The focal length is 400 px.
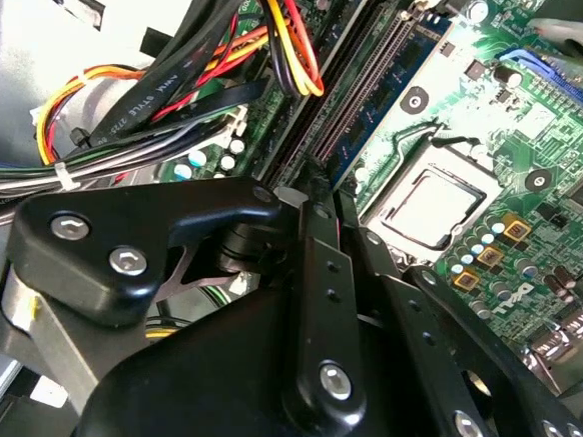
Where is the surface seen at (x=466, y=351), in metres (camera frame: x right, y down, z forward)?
(0.044, 0.034, 0.100)

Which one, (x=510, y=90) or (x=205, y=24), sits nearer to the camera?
(x=205, y=24)

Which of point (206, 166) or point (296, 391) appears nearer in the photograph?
point (296, 391)

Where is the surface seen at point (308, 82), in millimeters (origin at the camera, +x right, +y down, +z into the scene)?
(4, -35, 102)

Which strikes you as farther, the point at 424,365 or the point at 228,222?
the point at 228,222

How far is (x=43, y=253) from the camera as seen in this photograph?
6.6 cm

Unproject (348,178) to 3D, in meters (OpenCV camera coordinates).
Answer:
(0.025, -0.017, 0.173)

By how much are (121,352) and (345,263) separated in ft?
0.178

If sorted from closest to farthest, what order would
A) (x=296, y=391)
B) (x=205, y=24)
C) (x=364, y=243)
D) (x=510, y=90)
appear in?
(x=296, y=391)
(x=205, y=24)
(x=364, y=243)
(x=510, y=90)

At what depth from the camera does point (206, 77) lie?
0.356ft

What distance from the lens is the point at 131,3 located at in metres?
0.108

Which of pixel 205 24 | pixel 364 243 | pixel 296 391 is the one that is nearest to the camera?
pixel 296 391

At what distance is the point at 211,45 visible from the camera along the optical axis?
9.7cm

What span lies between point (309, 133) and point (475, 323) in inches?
3.92

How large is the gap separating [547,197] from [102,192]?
0.195m

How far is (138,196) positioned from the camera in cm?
8.8

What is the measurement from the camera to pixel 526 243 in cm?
20.4

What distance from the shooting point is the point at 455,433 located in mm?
62

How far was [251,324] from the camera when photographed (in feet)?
0.251

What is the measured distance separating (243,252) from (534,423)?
0.254 ft

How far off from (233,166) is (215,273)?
0.223 feet

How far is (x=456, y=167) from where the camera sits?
177 millimetres

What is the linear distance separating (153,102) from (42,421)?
0.200 meters
